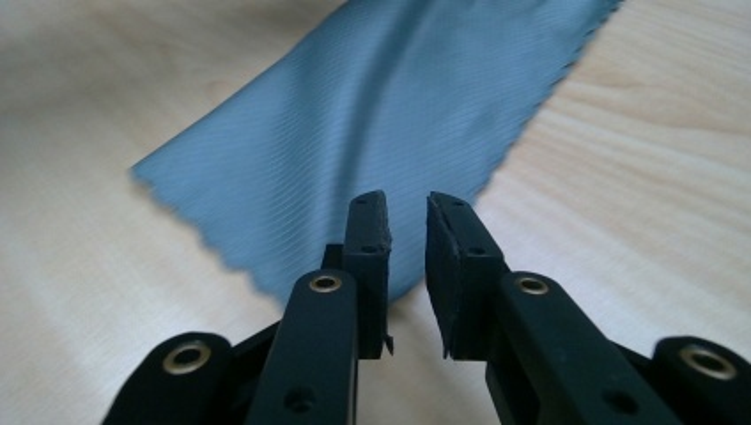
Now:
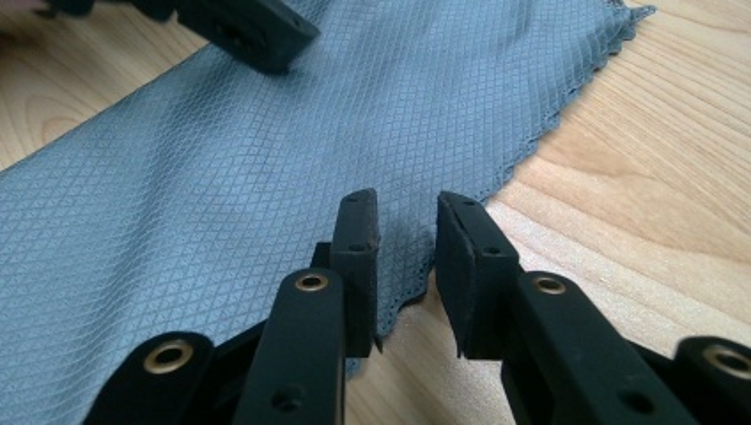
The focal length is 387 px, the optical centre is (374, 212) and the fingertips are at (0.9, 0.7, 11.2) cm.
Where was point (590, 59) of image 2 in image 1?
[598, 12]
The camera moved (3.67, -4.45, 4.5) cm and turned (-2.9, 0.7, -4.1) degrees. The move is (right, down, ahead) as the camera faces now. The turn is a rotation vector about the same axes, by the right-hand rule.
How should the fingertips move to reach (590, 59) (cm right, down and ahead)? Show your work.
Same point in image 1: (598, 12)
Lens distortion: small
Without the rotation = (598, 12) rotated by (2.9, -0.7, 4.1) degrees = (612, 5)
Parallax in y = 5 - 59 = -54 px
Pixels from centre = 5 - 212 = -207 px
Depth = (focal length * move down - pixels from centre * move ahead) / parallax = (387 * (-4.45) - (-207) * 4.5) / (-54) = (-1722.15 - (-931.5)) / (-54) = -790.65 / (-54) = 14.6 cm
Right of the camera = (x - centre x) * depth / focal length = (590 - 374) * 14.6 / 387 = 8.1 cm
Down from the camera = (y - centre y) * depth / focal length = (59 - 212) * 14.6 / 387 = -5.8 cm
Offset = (right, down, depth) - fingertips = (8.1, -5.8, 14.6) - (0.9, 0.7, 11.2) = (7.2, -6.5, 3.4) cm
Is that point where the fingertips would close? no
